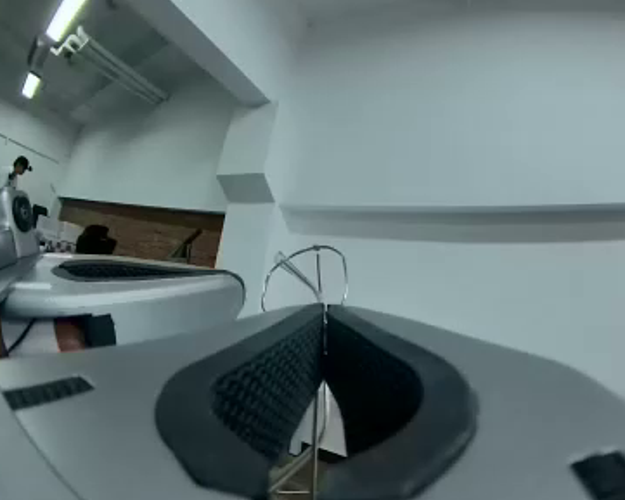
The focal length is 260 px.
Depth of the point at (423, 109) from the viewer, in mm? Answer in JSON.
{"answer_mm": 1205}
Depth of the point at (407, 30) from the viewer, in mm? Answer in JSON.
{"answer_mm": 1286}
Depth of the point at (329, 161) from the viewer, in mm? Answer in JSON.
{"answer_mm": 1433}
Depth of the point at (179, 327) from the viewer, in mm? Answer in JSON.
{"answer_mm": 107}
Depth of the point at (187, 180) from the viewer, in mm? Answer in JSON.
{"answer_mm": 2068}
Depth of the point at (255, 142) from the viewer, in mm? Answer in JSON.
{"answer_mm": 1481}
